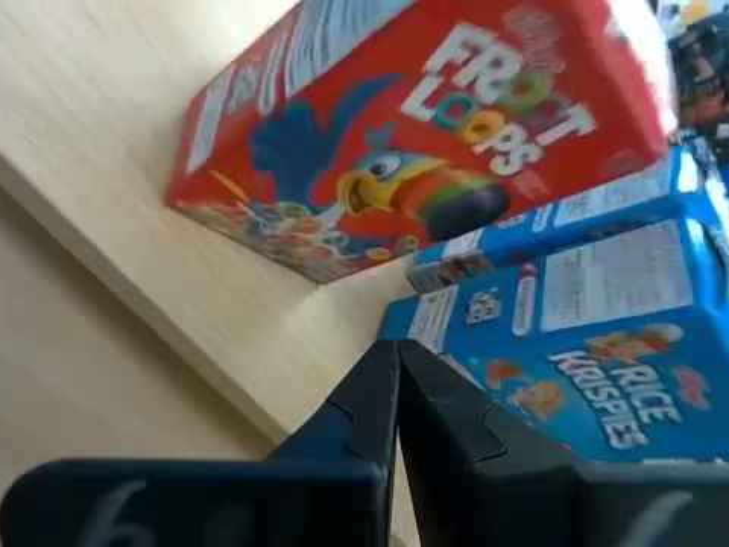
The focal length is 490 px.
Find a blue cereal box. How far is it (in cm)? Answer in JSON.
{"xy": [653, 195], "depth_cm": 18.2}
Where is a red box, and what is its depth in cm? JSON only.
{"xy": [407, 119], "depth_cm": 12.0}
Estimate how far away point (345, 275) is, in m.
0.19
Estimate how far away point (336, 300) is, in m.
0.20
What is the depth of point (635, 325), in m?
0.15
